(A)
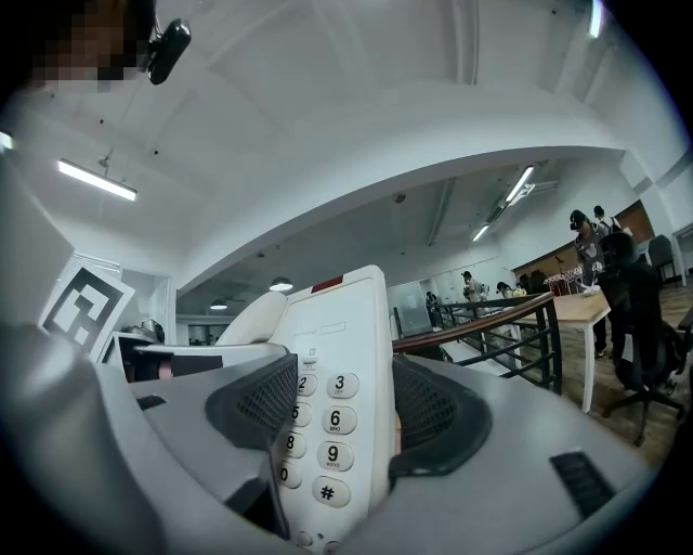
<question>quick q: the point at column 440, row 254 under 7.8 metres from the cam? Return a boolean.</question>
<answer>True</answer>
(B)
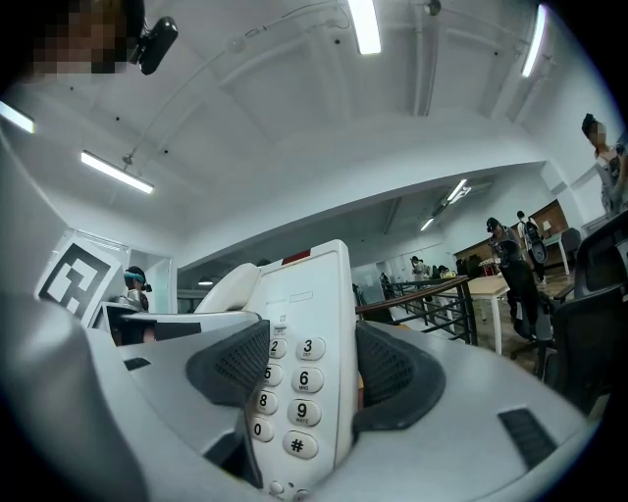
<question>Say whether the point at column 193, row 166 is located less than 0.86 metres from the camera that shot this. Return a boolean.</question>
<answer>False</answer>
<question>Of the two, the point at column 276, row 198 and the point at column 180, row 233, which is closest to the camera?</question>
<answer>point at column 276, row 198</answer>
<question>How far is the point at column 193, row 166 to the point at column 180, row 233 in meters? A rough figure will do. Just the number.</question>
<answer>1.6</answer>
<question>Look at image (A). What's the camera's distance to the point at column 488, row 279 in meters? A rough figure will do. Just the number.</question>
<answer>4.7</answer>
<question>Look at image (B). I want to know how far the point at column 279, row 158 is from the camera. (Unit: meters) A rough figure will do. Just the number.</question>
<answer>2.3</answer>
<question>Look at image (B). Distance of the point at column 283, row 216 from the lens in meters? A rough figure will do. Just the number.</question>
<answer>1.9</answer>
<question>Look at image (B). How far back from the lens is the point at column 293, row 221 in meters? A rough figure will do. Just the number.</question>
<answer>1.8</answer>
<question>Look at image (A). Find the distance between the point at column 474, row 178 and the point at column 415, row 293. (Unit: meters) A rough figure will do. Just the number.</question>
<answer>4.5</answer>
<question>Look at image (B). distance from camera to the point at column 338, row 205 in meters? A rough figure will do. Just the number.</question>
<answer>1.7</answer>
